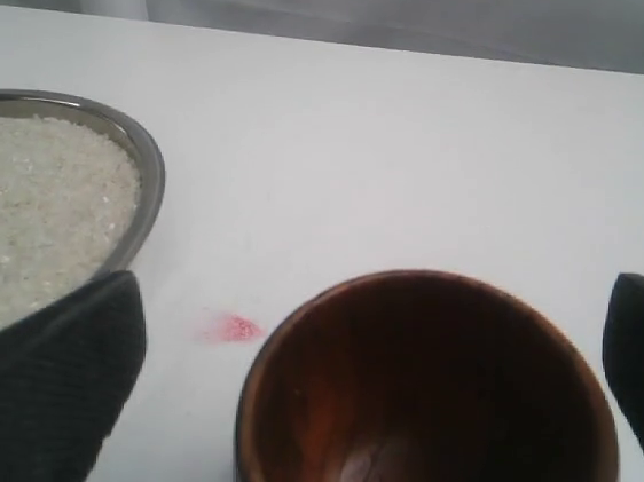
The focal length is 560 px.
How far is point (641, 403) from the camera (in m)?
0.094
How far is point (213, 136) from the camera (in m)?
0.338
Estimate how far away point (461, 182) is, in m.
0.300
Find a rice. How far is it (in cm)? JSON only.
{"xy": [70, 183], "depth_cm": 23.9}
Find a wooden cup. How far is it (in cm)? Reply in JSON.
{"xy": [408, 376], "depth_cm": 14.1}
